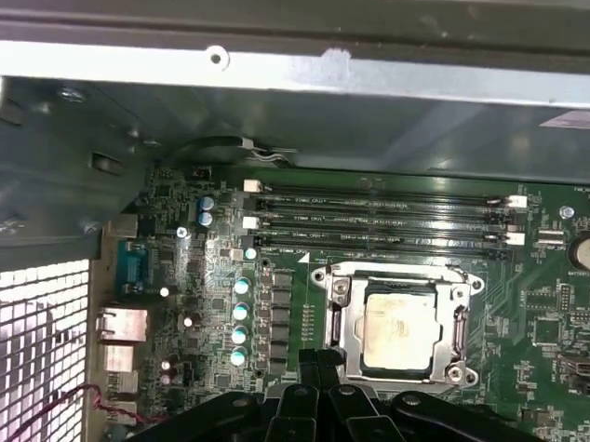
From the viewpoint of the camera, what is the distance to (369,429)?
8.9 centimetres

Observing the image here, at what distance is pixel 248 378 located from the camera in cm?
21.8

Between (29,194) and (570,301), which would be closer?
(29,194)

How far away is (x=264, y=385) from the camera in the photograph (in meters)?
0.217

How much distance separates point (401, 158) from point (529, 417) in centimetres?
17.7

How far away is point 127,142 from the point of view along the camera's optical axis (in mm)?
151

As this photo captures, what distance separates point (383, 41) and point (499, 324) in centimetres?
20.6

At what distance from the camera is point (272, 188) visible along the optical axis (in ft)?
0.707

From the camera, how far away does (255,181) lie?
0.657 feet

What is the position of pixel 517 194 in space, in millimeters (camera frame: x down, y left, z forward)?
(-16, -133, 219)

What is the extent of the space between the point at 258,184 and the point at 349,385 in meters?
0.117

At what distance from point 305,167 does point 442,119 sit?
107mm

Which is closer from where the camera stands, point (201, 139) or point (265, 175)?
point (201, 139)

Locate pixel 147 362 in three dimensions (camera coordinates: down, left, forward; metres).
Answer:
(0.083, 0.087, 0.215)

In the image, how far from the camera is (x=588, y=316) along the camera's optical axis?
220mm

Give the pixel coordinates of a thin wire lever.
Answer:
(461, 334)

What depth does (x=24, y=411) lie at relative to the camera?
5.55 inches
